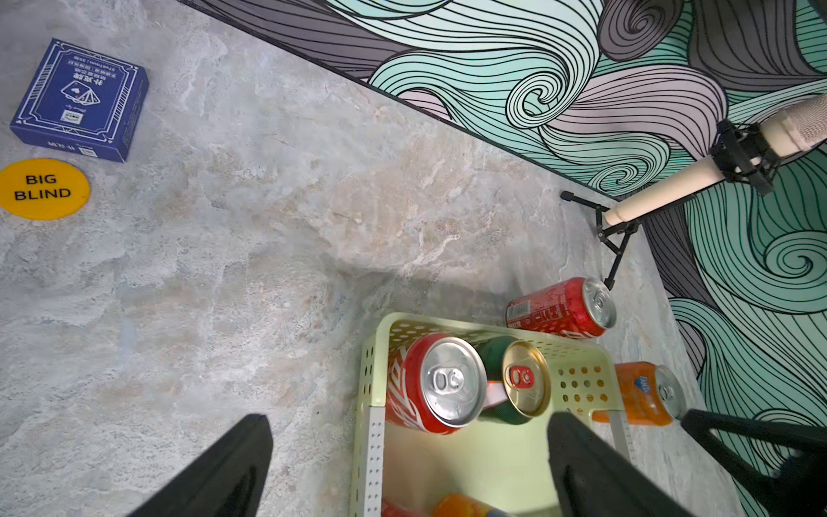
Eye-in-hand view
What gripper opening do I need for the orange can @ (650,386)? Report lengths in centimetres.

The estimated width of the orange can @ (650,386) is 6.7 centimetres.

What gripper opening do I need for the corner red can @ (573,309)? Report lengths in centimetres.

The estimated width of the corner red can @ (573,309) is 5.5 centimetres.

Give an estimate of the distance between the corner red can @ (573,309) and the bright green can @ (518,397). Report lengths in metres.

From the corner red can @ (573,309) to the bright green can @ (518,397) it is 0.138 metres.

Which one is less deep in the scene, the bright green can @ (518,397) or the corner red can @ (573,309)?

Of the bright green can @ (518,397) and the corner red can @ (573,309), the shallower in depth is the bright green can.

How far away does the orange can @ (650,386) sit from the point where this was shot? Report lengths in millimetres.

In camera coordinates, the orange can @ (650,386) has a depth of 313 millimetres.

